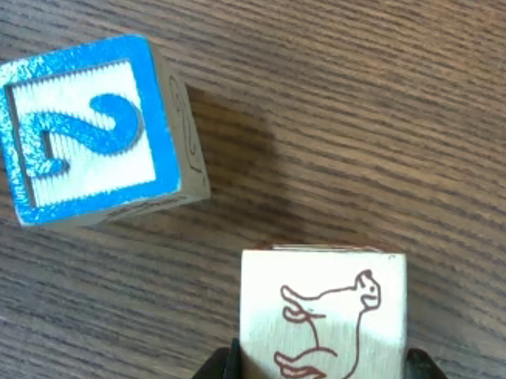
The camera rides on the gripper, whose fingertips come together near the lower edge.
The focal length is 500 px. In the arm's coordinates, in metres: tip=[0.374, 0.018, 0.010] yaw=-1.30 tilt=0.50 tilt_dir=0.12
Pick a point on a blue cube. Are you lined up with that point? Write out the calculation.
Blue cube: pixel (87, 130)
Where the gripper would land: (321, 375)
Gap right in the picture ≈ -0.042 m
Gap up in the picture ≈ 0.045 m
Picture right, in the arm's axes = (cos(yaw), sin(yaw)) = (cos(-1.30), sin(-1.30)) = (0.267, -0.964)
Picture up, in the arm's axes = (-sin(yaw), cos(yaw)) = (0.964, 0.267)
Move = gap right · picture right + gap up · picture up = -0.042 · (0.267, -0.964) + 0.045 · (0.964, 0.267) = (0.032, 0.053) m
Target = tip + move = (0.374, 0.018) + (0.032, 0.053) = (0.406, 0.071) m
Distance to move = √(0.032² + 0.053²) = 0.062 m
Lined up (within 0.02 m)? 0.062 ≥ 0.02, so no
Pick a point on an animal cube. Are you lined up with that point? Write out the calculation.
Animal cube: pixel (321, 307)
Where the gripper would land: (321, 375)
Gap right in the picture ≈ 0.000 m
Gap up in the picture ≈ 0.014 m
Picture right, in the arm's axes = (cos(yaw), sin(yaw)) = (cos(-1.30), sin(-1.30)) = (0.267, -0.964)
Picture up, in the arm's axes = (-sin(yaw), cos(yaw)) = (0.964, 0.267)
Move = gap right · picture right + gap up · picture up = 0.000 · (0.267, -0.964) + 0.014 · (0.964, 0.267) = (0.013, 0.004) m
Target = tip + move = (0.374, 0.018) + (0.013, 0.004) = (0.387, 0.022) m
Distance to move = √(0.013² + 0.004²) = 0.014 m
Lined up (within 0.02 m)? 0.014 < 0.02, so yes
